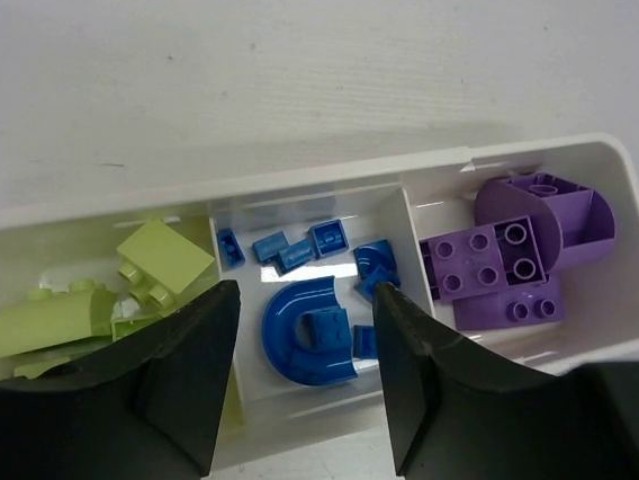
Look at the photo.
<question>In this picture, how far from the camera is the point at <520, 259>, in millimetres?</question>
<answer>192 millimetres</answer>
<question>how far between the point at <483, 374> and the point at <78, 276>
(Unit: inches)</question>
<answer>7.3 inches</answer>
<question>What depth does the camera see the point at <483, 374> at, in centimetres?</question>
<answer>7.1 centimetres</answer>
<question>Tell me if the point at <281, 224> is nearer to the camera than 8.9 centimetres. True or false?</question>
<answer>false</answer>
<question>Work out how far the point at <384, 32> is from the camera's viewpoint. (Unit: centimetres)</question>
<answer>25.9 centimetres</answer>
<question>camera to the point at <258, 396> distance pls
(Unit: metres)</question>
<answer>0.204 metres</answer>
